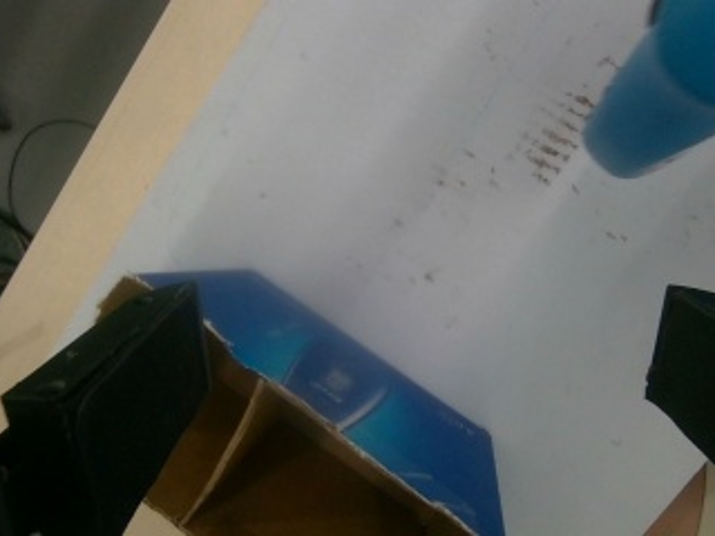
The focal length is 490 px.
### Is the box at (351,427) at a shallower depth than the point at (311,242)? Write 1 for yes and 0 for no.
1

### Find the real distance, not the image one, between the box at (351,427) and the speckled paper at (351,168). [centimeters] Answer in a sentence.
The segment joining the box at (351,427) and the speckled paper at (351,168) has a length of 22.1 cm.

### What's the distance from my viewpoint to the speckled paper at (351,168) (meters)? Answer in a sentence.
The speckled paper at (351,168) has a depth from the camera of 0.405 m.

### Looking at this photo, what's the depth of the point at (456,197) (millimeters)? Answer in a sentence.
From the lens, the point at (456,197) is about 389 mm away.

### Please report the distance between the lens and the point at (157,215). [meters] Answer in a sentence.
The camera sees the point at (157,215) at a depth of 0.443 m.

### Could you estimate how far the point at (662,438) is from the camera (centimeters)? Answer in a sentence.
The camera is separated from the point at (662,438) by 37.1 cm.

